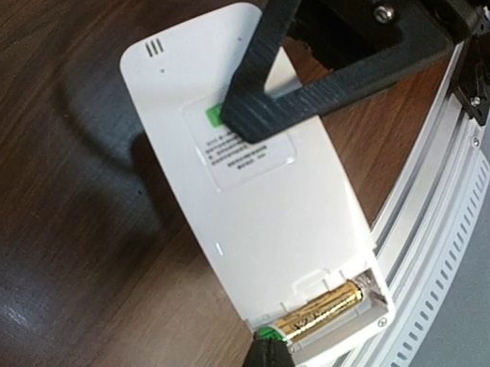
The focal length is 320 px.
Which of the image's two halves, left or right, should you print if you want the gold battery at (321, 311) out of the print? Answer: Left.
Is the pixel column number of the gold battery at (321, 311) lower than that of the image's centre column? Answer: No.
